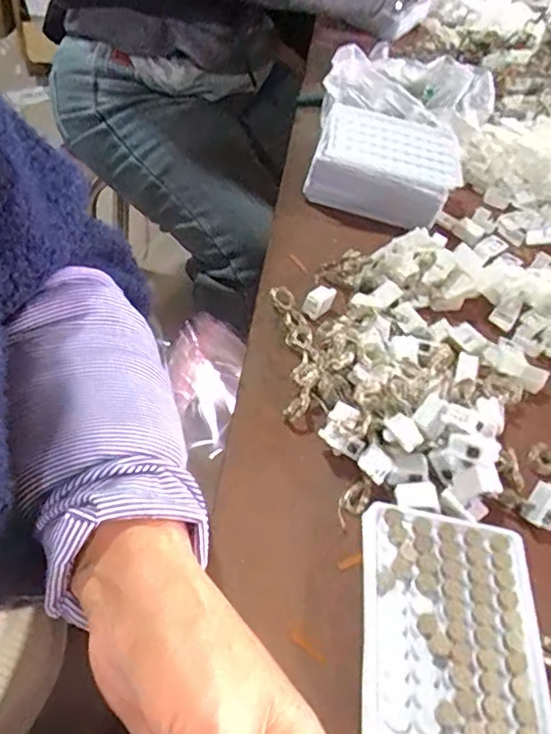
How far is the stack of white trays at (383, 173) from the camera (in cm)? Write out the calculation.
Opposite edges: (316, 145), (461, 185)
True size: about 15.3 cm
Apparent size = sqrt((461 - 316)^2 + (185 - 145)^2) = 150 px
Focal length: about 580 px
Distance from the camera = focal length * true size / apparent size = 580 * 15.3 / 150 = 59.2 cm
